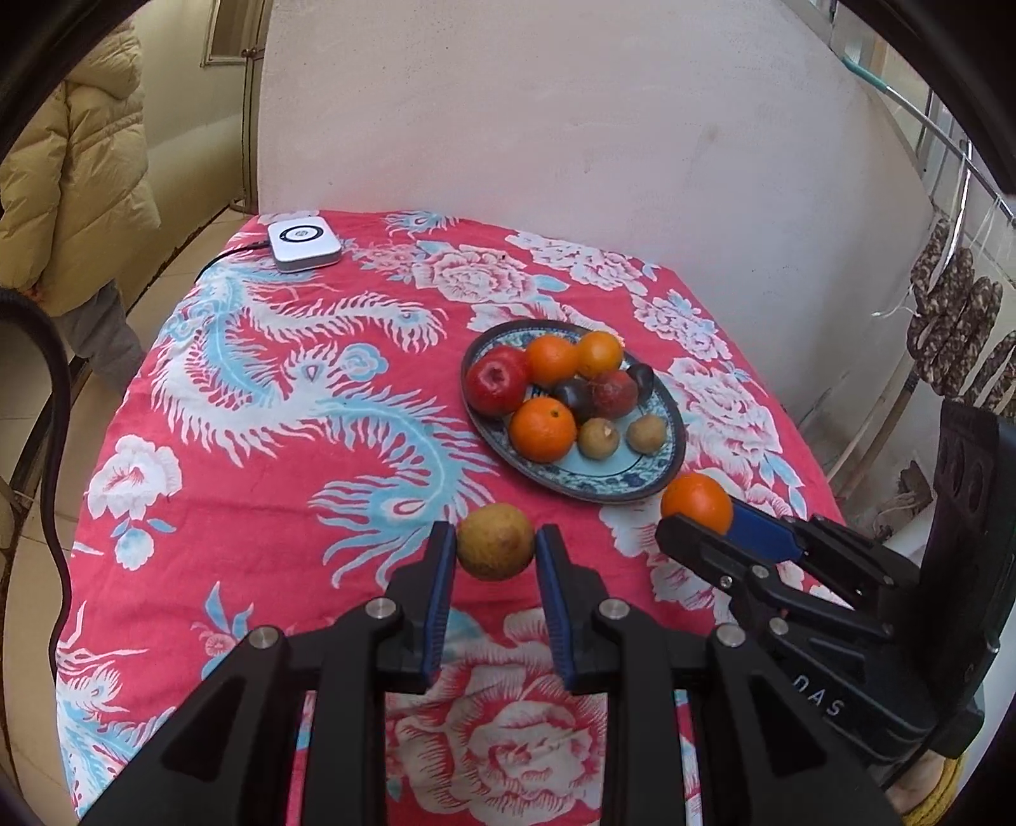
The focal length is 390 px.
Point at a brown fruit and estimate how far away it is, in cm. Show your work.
Location: (495, 534)
Edge pixels: (495, 503), (495, 580)
Span in the image = 580 - 503 = 77 px
True span ≈ 2.5 cm
Distance from the camera = focal length * true span / span in the image = 390 * 2.5 / 77 = 12.7 cm
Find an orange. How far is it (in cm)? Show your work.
Location: (541, 428)
Edge pixels: (520, 407), (566, 453)
Span in the image = sqrt((566 - 520)^2 + (453 - 407)^2) = 65 px
True span ≈ 3.3 cm
Distance from the camera = focal length * true span / span in the image = 390 * 3.3 / 65 = 19.8 cm
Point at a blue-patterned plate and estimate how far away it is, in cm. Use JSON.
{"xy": [626, 477], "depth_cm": 21.1}
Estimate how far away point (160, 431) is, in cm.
16.1
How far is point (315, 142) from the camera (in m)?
0.293
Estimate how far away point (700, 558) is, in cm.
12.4
